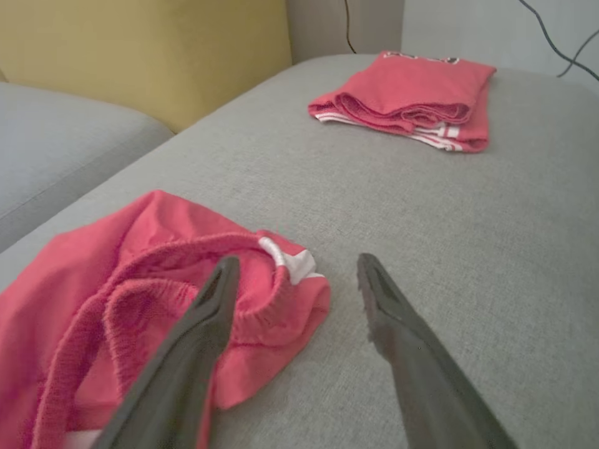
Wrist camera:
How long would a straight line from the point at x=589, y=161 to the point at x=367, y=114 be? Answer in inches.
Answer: 8.6 in
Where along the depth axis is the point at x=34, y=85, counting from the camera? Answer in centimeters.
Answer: 93.2 cm
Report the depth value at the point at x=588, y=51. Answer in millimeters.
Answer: 543 mm
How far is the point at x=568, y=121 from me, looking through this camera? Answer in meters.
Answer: 0.335 m
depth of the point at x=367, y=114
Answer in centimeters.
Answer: 32.7 cm
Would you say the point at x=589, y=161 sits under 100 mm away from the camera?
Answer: nope
